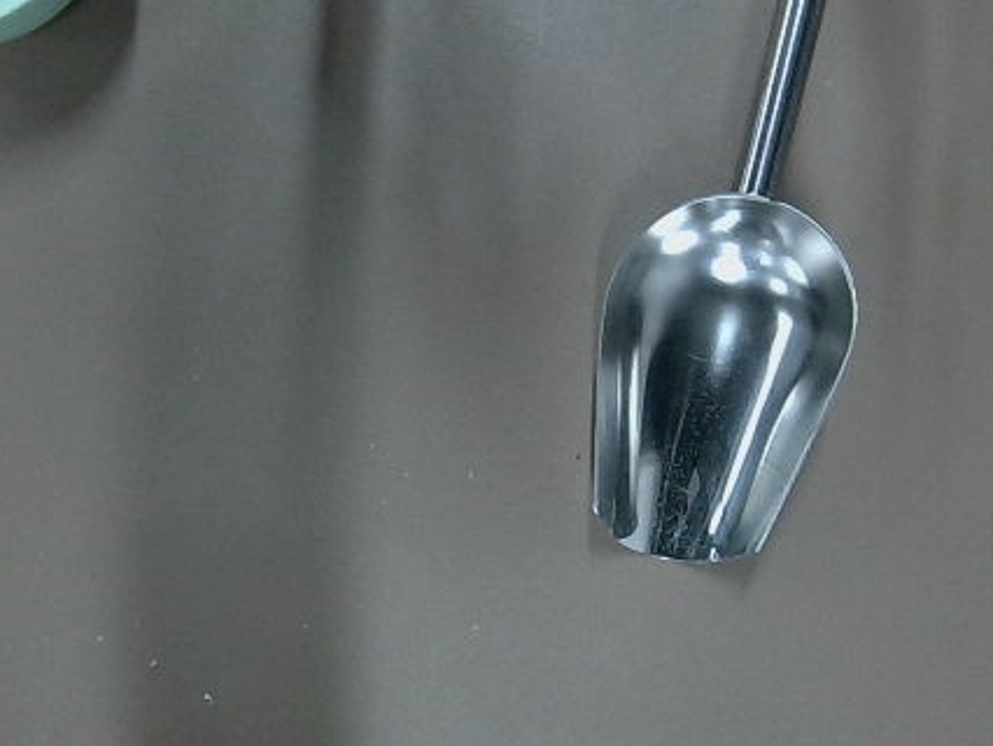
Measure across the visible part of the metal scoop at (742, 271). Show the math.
Actual span ≈ 21.9 cm
Edge pixels: (656, 554), (820, 21)
Span in pixels = √((820 - 656)² + (554 - 21)²) = 558 px
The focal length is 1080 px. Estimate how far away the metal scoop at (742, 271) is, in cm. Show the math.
Distance = focal length · actual span / span in pixels = 1080 · 21.9 / 558 = 42.4 cm
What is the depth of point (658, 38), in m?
0.461
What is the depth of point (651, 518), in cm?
44.2
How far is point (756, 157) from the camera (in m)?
0.421
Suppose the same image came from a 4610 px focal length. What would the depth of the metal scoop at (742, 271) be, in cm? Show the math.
Distance = focal length · actual span / span in pixels = 4610 · 21.9 / 558 = 180.9 cm
